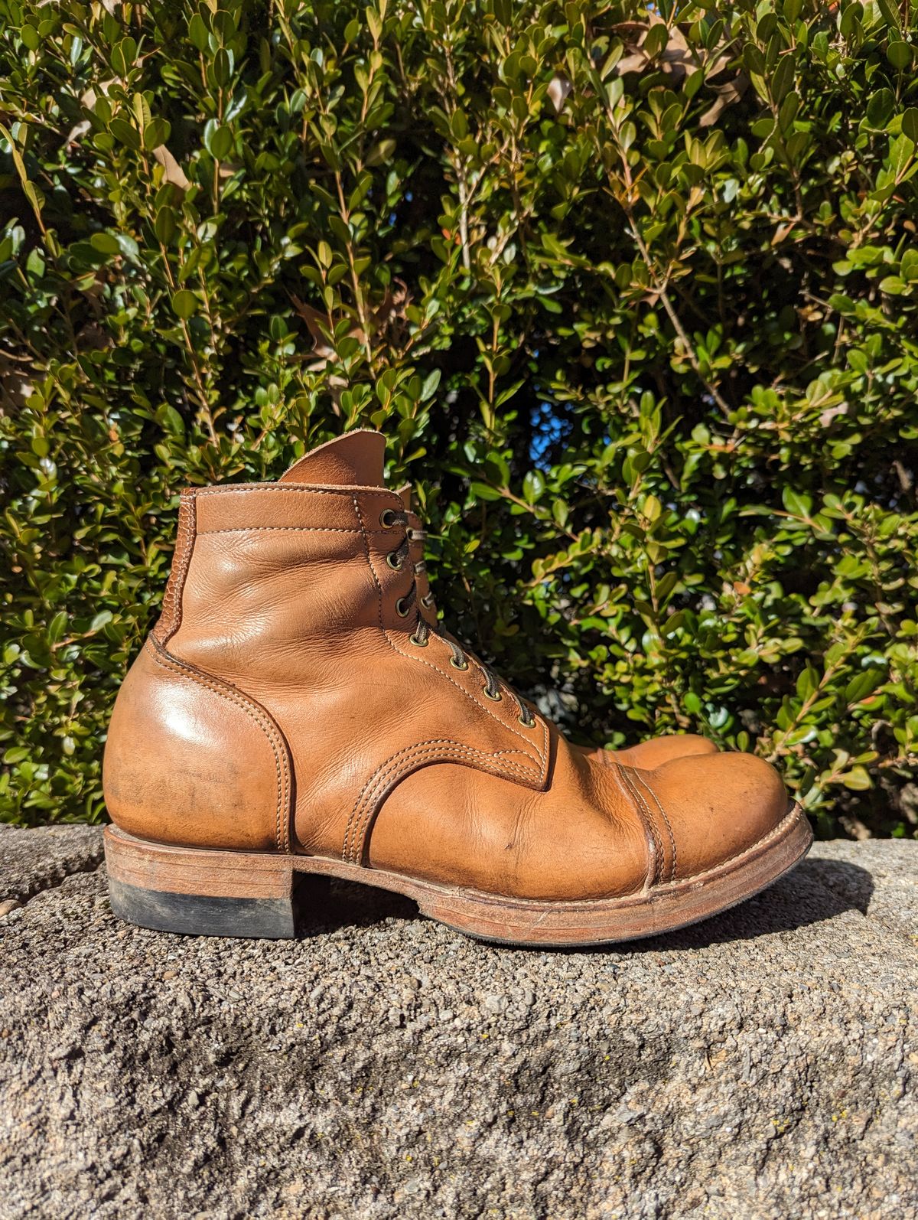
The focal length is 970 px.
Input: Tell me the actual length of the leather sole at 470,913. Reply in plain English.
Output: It measures roughly 28.7 centimeters.
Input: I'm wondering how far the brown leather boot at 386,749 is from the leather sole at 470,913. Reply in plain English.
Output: Around 7.7 centimeters, point to point.
